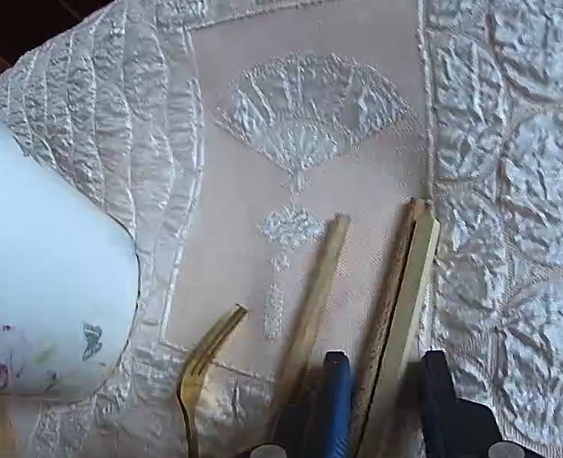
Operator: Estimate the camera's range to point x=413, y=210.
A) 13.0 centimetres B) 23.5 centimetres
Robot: A) 13.0 centimetres
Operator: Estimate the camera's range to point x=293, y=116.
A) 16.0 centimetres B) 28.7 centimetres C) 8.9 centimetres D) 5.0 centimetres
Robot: A) 16.0 centimetres
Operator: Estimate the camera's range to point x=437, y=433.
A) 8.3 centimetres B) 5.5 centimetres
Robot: A) 8.3 centimetres
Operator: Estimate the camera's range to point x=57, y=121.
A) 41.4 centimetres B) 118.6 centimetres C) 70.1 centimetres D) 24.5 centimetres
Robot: D) 24.5 centimetres
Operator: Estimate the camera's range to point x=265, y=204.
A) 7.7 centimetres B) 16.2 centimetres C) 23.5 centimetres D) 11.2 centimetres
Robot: B) 16.2 centimetres
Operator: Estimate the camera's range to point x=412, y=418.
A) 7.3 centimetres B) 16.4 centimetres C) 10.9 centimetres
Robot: C) 10.9 centimetres
